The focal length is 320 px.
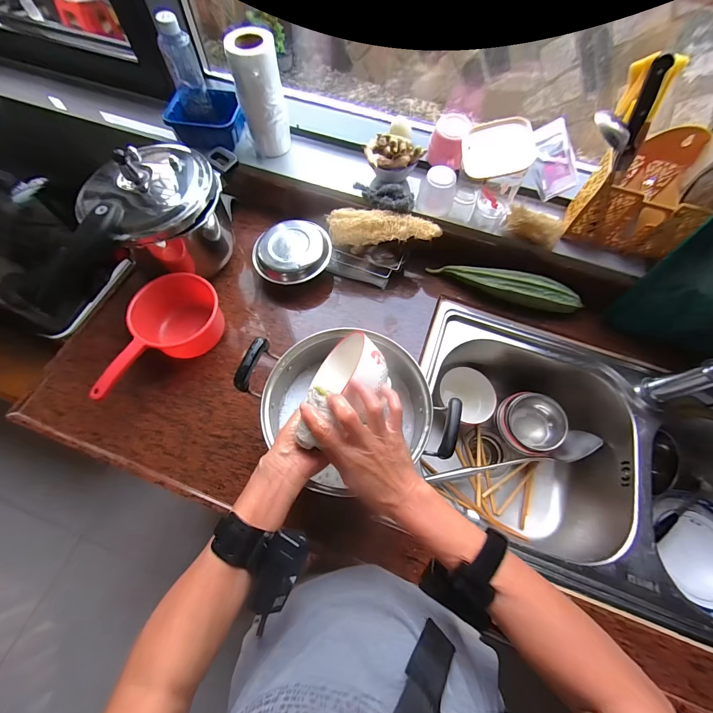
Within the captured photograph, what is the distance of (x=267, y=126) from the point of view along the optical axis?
626 millimetres

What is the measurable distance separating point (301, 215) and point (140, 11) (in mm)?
451

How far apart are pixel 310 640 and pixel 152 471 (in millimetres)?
351

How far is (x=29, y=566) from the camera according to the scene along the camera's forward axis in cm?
145.4

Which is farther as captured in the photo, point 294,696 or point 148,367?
point 148,367

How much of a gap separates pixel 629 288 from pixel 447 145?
16.30 inches

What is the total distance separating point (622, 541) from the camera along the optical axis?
20.77 inches

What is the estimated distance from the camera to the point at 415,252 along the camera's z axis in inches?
26.46

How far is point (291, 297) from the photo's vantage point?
26.63 inches

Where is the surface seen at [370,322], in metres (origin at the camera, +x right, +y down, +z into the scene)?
(0.027, -0.065, 0.622)

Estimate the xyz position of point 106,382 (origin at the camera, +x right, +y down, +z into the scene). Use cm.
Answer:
(-37.8, 3.9, 48.9)

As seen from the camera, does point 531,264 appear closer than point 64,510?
Yes

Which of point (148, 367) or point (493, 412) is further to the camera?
point (493, 412)

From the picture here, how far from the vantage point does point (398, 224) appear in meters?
0.586

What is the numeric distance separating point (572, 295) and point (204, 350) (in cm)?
69.3

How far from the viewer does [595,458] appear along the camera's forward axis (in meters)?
0.647

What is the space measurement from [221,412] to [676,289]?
2.549 feet

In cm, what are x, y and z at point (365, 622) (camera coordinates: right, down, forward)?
(0.9, 26.0, 31.5)

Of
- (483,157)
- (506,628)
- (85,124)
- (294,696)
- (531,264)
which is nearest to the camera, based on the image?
(294,696)

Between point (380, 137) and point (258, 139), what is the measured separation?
25.1 cm

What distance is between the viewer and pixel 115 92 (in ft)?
3.791

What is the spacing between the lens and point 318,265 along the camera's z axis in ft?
2.017

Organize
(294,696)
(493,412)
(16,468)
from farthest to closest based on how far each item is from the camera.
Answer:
1. (16,468)
2. (493,412)
3. (294,696)
